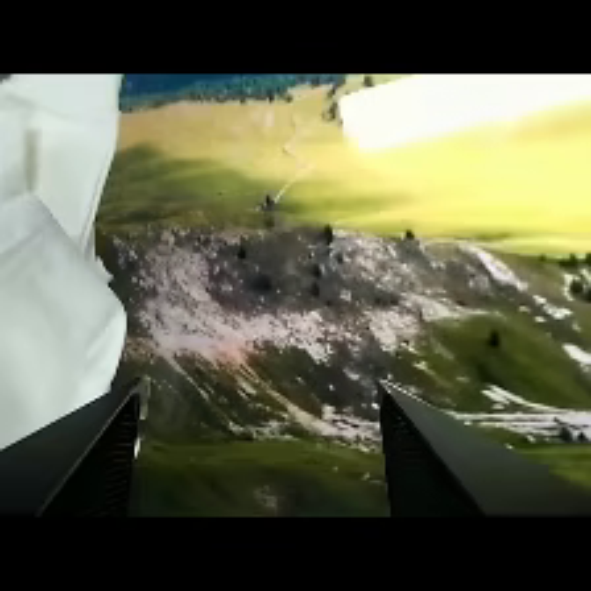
Give the depth of the point at column 286, row 125 relative to the camera. I need it in centimeters. Digits only. -> 42.3
Can you measure the point at column 473, row 273 to the point at column 315, row 389? I need it in centimeters. Digits only. -> 12.2
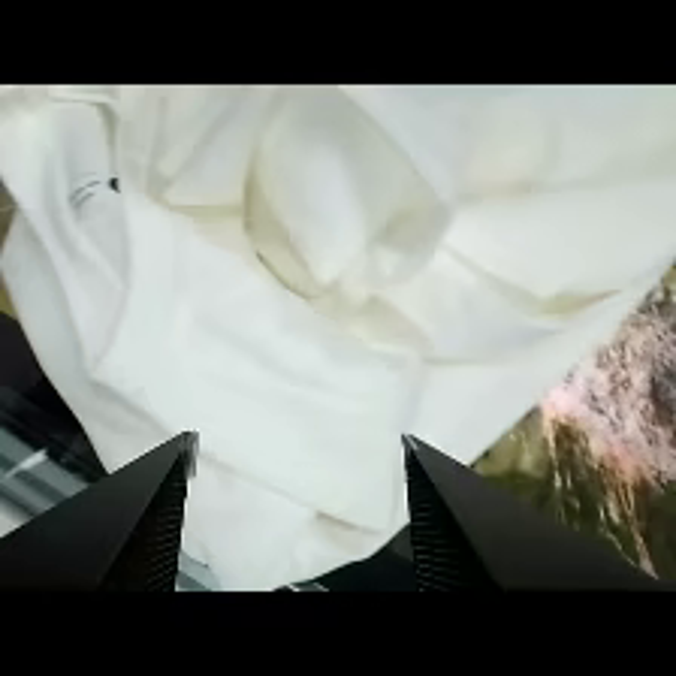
Give the depth of the point at column 553, row 445 relative to the camera. I need it in centimeters. Digits only. -> 38.6
Can you measure the point at column 553, row 445 to the point at column 659, row 375? I need it in centimeters. Digits only. -> 6.6
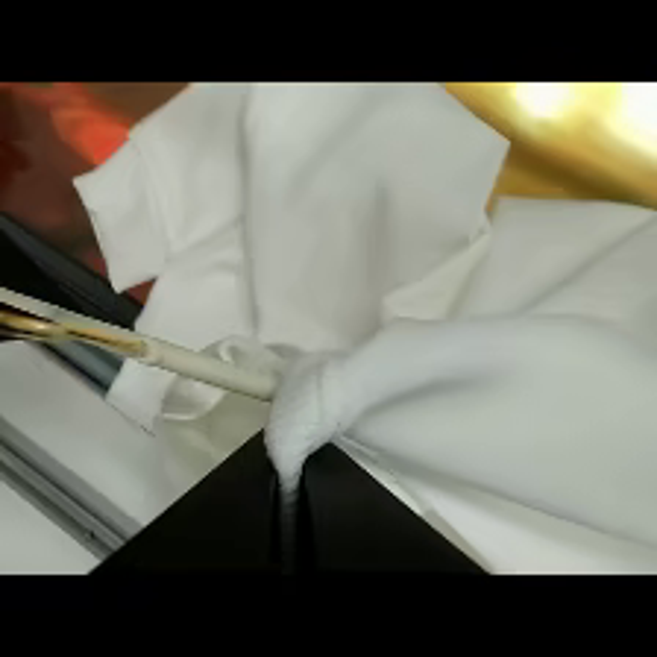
Give the depth of the point at column 68, row 417 relative to the camera. I need it in centimeters. Digits only. -> 53.8
Can you measure the point at column 547, row 203 to the point at column 121, row 441? I need it in centimeters. Digits only. -> 34.5
